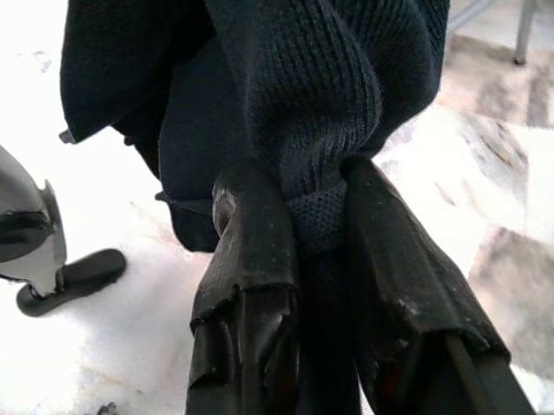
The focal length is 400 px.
Of pixel [7, 160] and pixel [351, 20], which sits deeper in the scene? Answer: pixel [7, 160]
Judge whether pixel [91, 203] lies more than 120 cm away from the camera. Answer: no
What distance separates pixel [544, 190] from the camera? Answer: approx. 99.3 cm
From where the camera is, is pixel [273, 41] the more distant one compared to pixel [551, 241]? Answer: no
What is the distance between pixel [91, 203] and pixel [254, 100], measured point to point? Answer: approx. 80.1 cm
